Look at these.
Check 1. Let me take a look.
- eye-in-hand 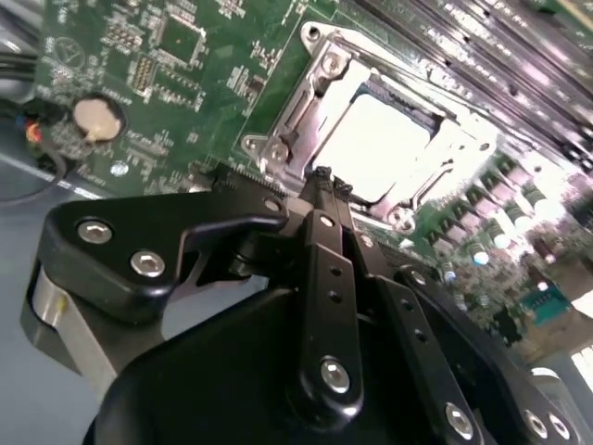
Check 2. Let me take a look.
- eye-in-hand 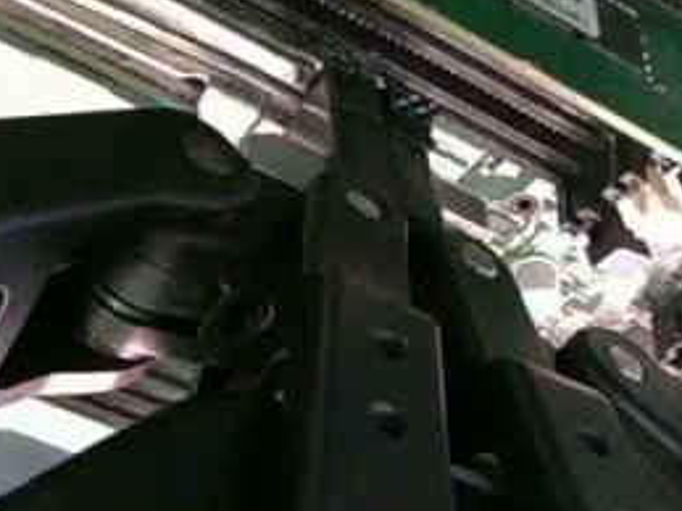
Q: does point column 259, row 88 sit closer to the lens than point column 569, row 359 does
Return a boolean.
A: False
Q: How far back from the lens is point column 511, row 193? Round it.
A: 18 cm
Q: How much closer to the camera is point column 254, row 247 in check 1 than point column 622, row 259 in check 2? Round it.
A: 6 cm
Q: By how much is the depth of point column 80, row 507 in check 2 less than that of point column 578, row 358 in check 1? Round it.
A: 13 cm
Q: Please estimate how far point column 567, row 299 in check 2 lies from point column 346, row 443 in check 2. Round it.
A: 13 cm
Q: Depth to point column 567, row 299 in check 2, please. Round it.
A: 20 cm
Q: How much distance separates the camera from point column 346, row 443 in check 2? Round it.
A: 8 cm
